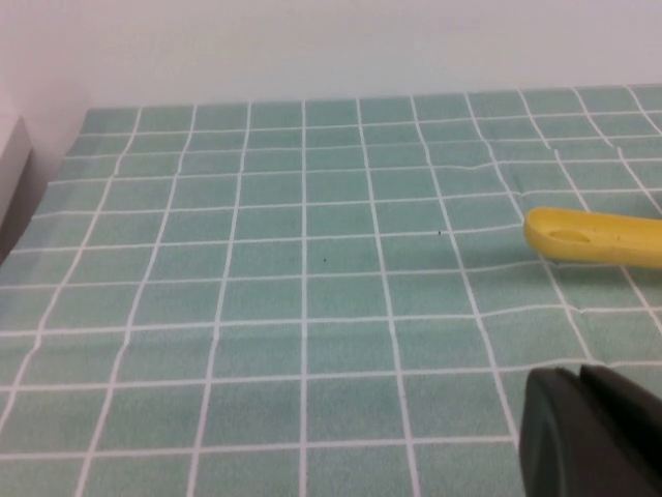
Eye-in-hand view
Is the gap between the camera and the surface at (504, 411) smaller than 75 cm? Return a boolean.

True

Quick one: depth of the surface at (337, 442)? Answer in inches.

~11.9 in.

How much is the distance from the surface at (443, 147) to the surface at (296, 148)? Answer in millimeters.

~125 mm.

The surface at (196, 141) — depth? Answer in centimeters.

~55.4 cm.

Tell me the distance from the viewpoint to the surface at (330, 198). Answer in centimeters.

~47.6 cm.

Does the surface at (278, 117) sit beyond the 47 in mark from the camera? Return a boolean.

False

